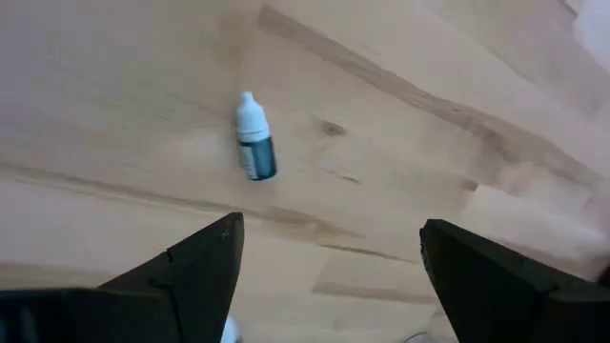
Relative to the jaws, the side-to-side position of the bottle @ x=254, y=141 is 1.6 in to the left.
To be level with the bottle @ x=254, y=141, the gripper must still advance 3.0 in.
The TCP, moving up or down in the tool frame to center on the bottle @ x=254, y=141, needs to go 0.5 in up.
